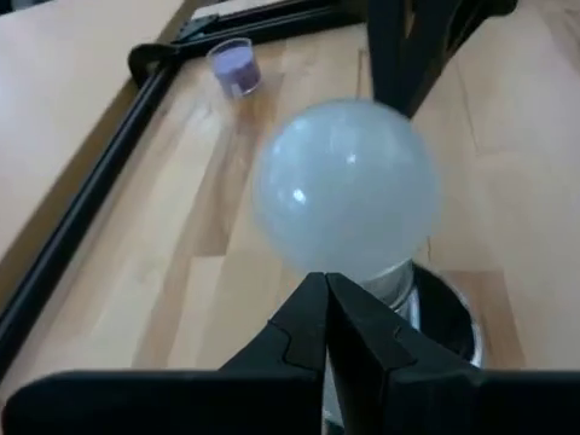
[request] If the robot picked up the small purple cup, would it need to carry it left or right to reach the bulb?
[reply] Right.
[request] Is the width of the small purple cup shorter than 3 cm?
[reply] No.
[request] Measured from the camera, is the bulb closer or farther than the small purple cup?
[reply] Closer.
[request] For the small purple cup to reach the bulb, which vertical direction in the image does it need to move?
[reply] Down.
